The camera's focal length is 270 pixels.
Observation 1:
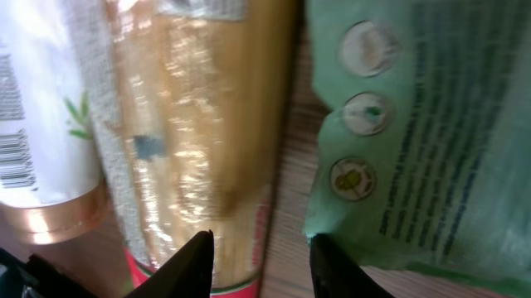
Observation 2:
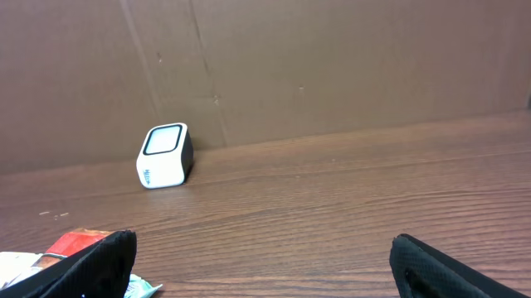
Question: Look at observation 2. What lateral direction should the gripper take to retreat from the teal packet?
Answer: right

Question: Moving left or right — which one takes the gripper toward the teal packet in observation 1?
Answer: right

